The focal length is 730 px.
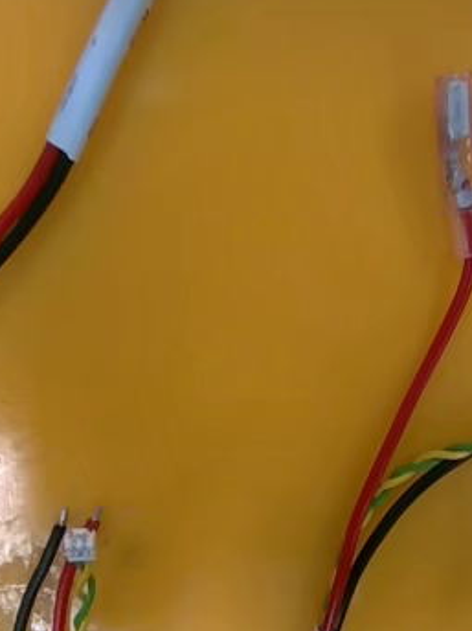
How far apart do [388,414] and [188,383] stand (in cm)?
3.0

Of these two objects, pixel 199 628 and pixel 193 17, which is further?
pixel 199 628

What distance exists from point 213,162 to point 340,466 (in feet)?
0.158

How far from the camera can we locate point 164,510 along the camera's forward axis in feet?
0.360

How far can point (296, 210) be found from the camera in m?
0.100

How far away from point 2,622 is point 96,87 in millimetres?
83

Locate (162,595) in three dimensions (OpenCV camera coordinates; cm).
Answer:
(-1.2, 4.5, 11.3)

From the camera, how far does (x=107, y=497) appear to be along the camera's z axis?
0.109 m

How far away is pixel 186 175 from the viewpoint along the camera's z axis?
0.099 m

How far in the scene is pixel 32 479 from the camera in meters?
0.108

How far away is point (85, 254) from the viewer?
10.1 cm

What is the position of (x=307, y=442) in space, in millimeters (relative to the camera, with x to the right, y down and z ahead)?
(11, 19, 108)

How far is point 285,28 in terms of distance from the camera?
9.5 cm

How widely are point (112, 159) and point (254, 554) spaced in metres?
0.063

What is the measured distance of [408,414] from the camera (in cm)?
10.6

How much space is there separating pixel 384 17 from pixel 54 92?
43mm

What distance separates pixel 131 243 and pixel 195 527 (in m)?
0.044

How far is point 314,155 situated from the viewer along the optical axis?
98mm

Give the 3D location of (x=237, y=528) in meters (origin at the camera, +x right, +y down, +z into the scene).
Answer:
(0.000, 0.033, 0.111)
